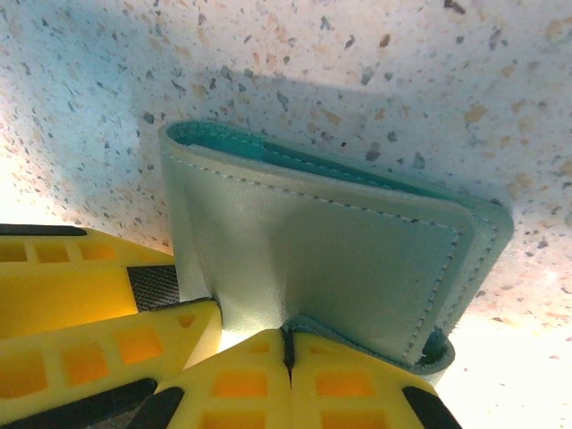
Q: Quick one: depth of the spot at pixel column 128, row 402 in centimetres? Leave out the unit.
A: 7
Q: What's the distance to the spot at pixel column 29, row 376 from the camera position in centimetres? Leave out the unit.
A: 7
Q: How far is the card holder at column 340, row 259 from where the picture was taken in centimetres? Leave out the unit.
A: 7
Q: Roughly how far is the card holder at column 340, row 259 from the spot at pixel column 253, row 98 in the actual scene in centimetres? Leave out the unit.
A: 4
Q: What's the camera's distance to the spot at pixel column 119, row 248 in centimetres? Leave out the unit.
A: 11
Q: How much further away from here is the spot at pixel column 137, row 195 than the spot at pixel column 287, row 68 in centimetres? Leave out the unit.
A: 4
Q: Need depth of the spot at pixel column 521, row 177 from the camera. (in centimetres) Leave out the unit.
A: 7
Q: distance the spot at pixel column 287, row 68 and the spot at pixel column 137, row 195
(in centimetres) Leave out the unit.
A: 7
